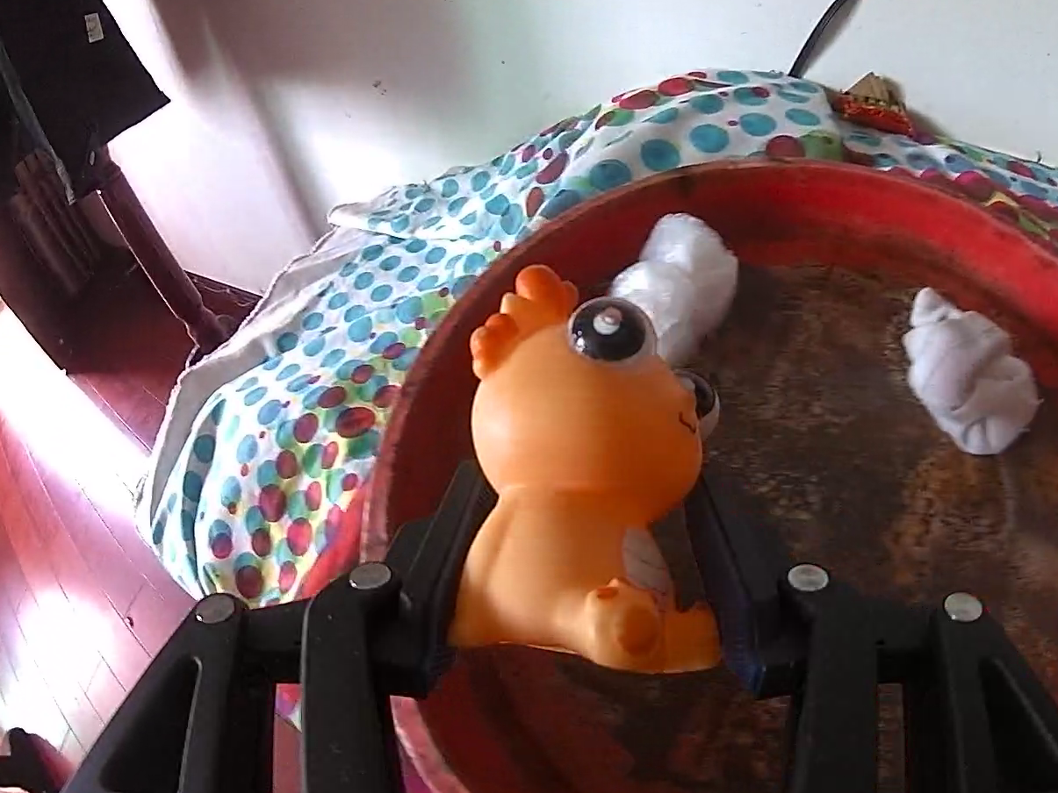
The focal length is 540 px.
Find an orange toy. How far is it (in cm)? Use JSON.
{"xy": [585, 426], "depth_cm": 8.8}
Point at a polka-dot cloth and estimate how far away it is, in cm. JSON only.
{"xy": [272, 434], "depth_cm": 33.7}
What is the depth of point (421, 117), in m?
0.560
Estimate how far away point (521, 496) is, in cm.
8.7
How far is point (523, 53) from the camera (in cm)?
45.8
